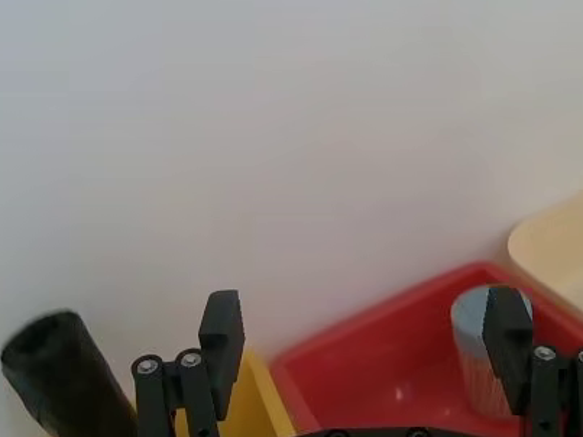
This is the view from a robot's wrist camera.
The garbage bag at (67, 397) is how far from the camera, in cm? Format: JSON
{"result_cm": 30.0}
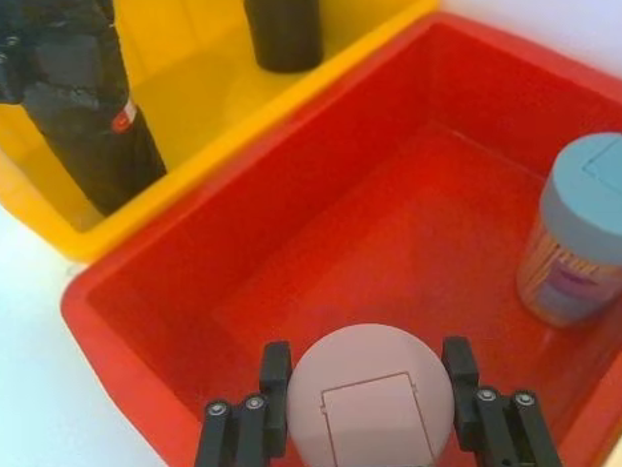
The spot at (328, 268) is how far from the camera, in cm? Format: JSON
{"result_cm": 27.3}
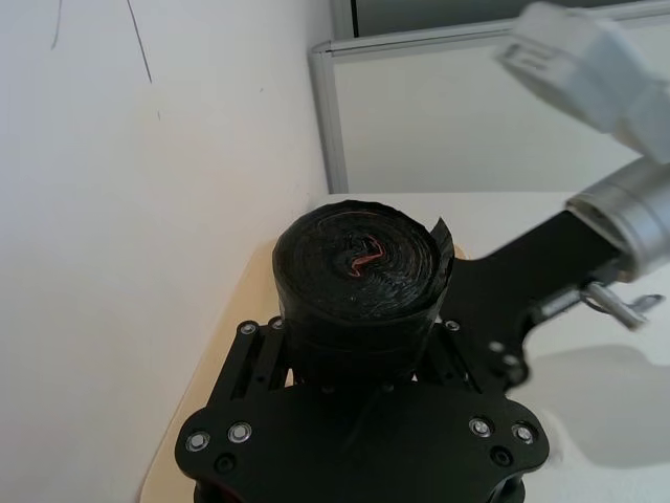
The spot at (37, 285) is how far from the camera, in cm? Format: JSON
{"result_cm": 22.0}
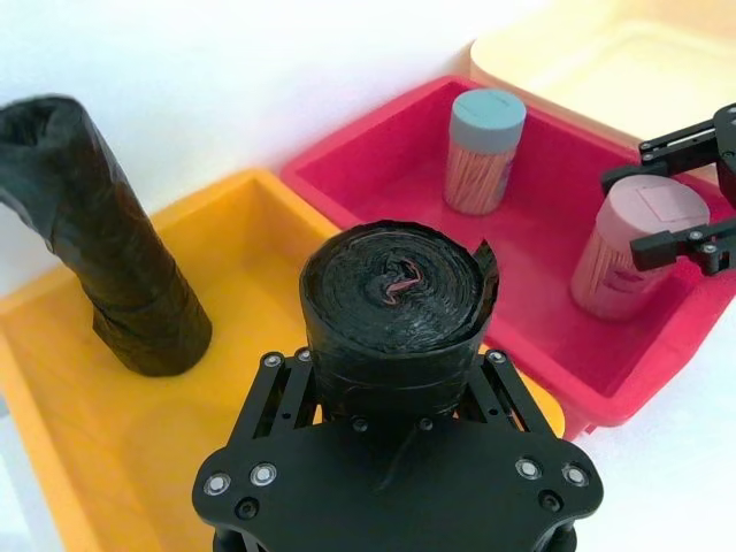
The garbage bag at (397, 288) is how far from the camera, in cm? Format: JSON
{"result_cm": 10.9}
